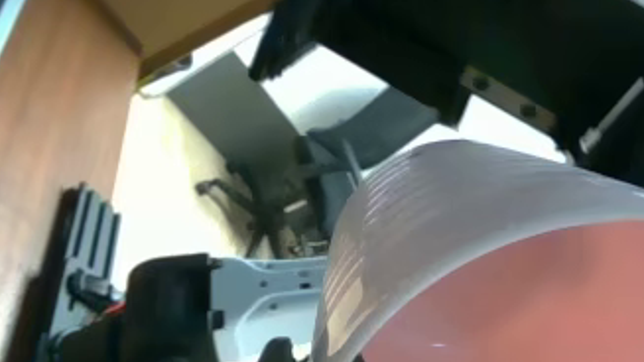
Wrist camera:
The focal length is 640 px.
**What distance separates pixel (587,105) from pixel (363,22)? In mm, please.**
About 84 mm.

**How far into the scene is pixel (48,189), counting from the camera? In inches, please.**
About 24.3 in.

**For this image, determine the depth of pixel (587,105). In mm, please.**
About 219 mm.

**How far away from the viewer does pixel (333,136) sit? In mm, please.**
About 2758 mm.

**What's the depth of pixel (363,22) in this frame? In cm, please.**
About 23.2 cm.

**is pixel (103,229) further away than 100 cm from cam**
No.

